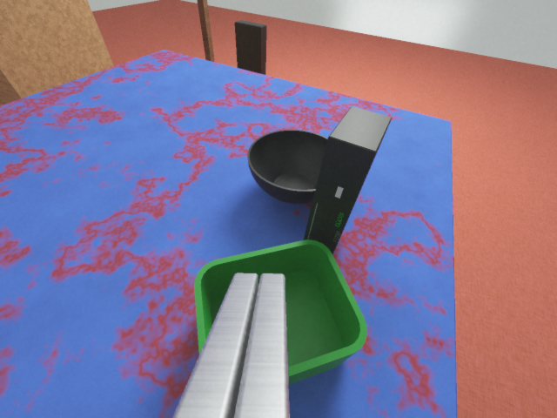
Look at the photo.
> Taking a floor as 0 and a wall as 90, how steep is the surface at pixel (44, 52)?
90°
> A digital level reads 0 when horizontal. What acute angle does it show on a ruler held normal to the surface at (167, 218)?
90°
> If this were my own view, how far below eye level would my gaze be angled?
48°
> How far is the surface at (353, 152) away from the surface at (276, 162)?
21.7 centimeters
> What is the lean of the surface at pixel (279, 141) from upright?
18°
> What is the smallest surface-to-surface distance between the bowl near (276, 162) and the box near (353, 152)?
0.7 centimeters
